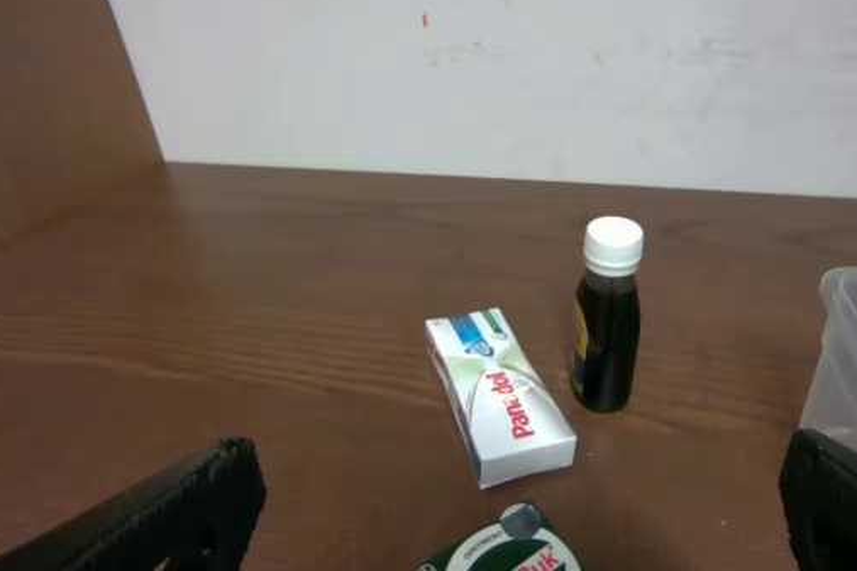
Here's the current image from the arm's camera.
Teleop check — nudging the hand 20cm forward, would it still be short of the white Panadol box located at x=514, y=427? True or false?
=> false
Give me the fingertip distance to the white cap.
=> 19.5cm
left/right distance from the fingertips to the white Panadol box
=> right by 0.3cm
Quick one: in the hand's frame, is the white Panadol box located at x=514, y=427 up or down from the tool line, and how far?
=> down by 12.1cm
